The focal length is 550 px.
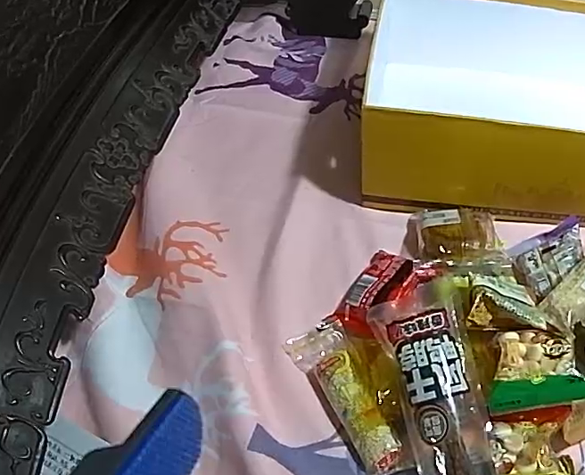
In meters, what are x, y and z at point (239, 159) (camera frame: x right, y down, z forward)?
(-0.056, -0.079, 0.561)

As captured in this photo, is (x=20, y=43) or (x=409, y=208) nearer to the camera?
(x=20, y=43)

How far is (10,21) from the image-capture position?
0.34 m

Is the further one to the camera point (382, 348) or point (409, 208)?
point (409, 208)

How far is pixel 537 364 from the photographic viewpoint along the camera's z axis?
35.0cm

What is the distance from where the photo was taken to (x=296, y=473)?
371 millimetres

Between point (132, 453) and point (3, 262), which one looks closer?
point (132, 453)

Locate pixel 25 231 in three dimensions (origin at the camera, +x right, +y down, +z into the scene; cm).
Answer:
(-20.9, -0.5, 39.0)

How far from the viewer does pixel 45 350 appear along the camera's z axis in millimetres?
372

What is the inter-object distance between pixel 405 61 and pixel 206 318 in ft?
1.27

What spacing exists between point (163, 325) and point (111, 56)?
0.25 meters

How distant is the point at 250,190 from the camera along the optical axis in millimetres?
535

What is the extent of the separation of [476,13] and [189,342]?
44.8cm

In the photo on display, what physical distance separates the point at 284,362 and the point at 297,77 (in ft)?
1.15

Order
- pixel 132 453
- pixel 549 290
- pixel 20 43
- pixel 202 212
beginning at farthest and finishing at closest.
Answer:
pixel 202 212, pixel 549 290, pixel 20 43, pixel 132 453

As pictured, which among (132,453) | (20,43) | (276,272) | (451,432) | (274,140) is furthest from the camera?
(274,140)

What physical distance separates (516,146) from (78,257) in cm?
35.8

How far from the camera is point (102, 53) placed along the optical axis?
1.520ft

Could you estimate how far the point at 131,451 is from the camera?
9.3cm

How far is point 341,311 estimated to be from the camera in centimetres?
44.3

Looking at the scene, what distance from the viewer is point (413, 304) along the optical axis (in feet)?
1.35

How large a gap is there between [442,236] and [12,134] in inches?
13.74

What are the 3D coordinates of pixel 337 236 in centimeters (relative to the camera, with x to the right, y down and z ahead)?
(4.0, -0.1, 49.0)
